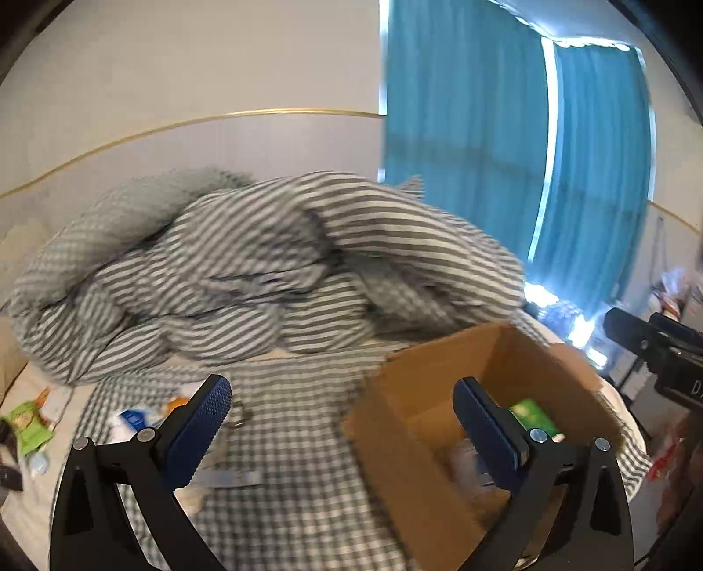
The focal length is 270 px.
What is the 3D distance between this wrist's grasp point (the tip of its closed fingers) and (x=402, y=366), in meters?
0.226

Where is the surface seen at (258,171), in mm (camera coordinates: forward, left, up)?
(1133, 391, 611)

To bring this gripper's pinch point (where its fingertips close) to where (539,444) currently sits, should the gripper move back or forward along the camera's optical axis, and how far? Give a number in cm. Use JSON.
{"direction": "back", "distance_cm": 7.2}

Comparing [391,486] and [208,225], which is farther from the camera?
[208,225]

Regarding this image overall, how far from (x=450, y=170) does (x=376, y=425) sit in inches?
63.63

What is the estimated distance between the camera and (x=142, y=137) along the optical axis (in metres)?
0.854

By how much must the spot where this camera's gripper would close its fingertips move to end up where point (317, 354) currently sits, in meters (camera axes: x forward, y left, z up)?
(0.401, 0.047, -0.071)

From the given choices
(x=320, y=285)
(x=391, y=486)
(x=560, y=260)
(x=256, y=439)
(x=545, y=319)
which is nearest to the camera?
(x=391, y=486)

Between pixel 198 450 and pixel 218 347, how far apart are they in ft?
1.516

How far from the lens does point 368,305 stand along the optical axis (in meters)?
0.518

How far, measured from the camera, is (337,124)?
1.106 metres

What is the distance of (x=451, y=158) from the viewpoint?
139.2cm

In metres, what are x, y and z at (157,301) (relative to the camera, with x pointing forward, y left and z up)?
(0.460, 0.375, 0.000)

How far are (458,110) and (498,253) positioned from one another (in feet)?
4.524

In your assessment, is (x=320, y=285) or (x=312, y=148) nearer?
(x=320, y=285)

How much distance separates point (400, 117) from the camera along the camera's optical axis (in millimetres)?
1192

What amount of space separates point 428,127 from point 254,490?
66.47 inches

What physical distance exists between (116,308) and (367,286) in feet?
1.746

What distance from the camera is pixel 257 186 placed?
415 millimetres

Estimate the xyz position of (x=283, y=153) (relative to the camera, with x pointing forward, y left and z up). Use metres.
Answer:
(1.120, 0.272, 0.691)

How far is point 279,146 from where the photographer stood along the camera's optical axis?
3.605 ft

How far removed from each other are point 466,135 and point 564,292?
1.525m

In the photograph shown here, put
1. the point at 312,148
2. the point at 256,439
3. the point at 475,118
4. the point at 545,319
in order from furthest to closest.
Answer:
the point at 545,319
the point at 475,118
the point at 312,148
the point at 256,439

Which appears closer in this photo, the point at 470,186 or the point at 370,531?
the point at 370,531

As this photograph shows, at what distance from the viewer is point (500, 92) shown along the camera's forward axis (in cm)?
118.7

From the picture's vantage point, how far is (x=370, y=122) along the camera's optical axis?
1.135m

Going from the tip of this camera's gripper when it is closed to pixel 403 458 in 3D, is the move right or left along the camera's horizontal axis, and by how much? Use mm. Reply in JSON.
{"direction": "right", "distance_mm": 62}
